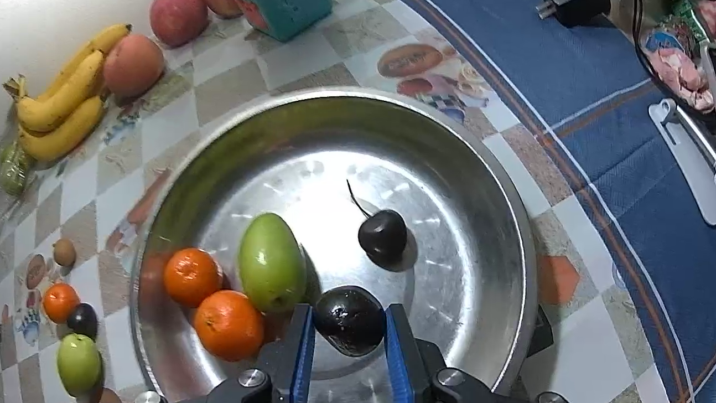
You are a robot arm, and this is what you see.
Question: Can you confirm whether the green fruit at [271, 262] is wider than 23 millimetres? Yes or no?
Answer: Yes

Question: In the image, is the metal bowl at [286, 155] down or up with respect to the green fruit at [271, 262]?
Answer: Up

